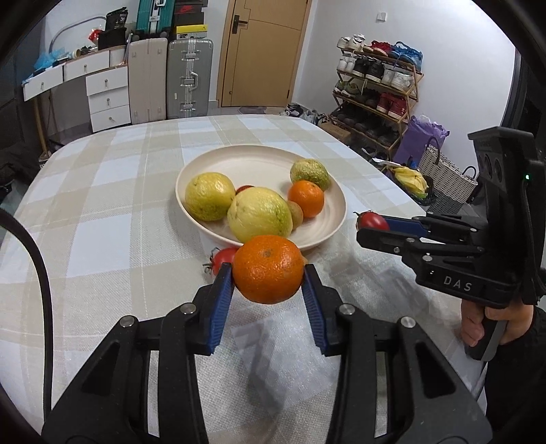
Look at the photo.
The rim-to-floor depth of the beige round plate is 23 mm.
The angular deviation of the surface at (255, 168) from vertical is 86°.
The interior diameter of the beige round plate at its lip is 190 mm.
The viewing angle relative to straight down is 47°.
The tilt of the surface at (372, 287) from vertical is 90°.
